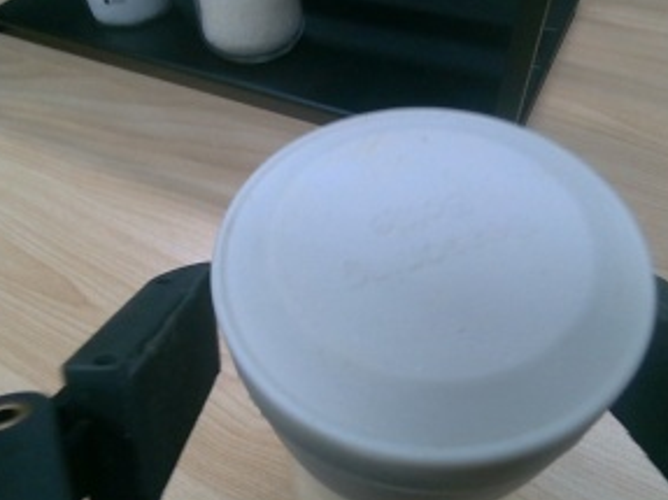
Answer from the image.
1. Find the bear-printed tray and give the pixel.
bear-printed tray not found
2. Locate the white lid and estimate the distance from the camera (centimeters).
column 431, row 266, 6.9 cm
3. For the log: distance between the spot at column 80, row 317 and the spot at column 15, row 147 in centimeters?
roughly 13.8 cm
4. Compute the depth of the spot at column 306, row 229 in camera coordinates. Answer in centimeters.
roughly 8.9 cm
